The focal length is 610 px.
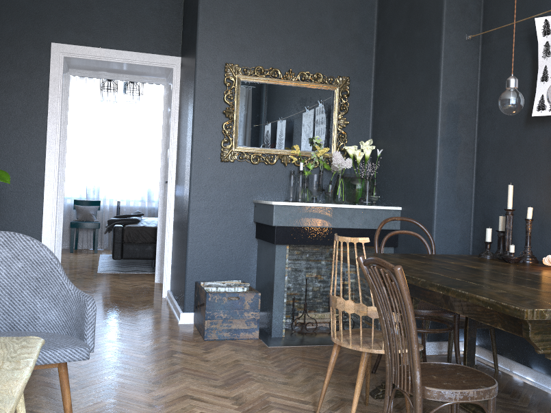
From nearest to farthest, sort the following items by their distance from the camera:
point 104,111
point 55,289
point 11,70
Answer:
1. point 55,289
2. point 11,70
3. point 104,111

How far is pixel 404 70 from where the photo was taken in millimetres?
4545

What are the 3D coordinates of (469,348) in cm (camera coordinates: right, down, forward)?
(104, 77, 324)

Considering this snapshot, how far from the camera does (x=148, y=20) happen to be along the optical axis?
569cm

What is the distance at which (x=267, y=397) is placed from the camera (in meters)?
3.06

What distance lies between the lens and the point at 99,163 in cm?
995

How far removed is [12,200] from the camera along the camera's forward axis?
544 cm

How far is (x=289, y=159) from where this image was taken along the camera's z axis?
4863 millimetres

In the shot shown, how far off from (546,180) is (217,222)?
2.44 meters

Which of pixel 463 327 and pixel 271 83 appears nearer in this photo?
pixel 463 327

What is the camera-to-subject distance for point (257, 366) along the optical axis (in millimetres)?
3600

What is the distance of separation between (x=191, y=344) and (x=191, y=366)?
0.53 metres

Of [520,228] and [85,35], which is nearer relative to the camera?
[520,228]

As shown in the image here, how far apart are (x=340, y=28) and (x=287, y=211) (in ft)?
5.67

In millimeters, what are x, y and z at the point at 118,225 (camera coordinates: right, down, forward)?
(-1876, 232, 7375)

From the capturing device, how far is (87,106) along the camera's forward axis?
9.92 metres

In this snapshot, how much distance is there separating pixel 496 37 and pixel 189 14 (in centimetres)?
258

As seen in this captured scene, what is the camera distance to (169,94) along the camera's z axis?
665 centimetres

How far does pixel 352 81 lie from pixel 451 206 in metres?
1.52

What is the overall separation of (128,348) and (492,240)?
2.44 meters

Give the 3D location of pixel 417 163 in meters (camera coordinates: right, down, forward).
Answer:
(1.02, -0.31, 4.28)

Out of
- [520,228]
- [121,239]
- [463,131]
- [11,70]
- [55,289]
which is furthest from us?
[121,239]

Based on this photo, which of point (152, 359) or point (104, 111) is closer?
point (152, 359)
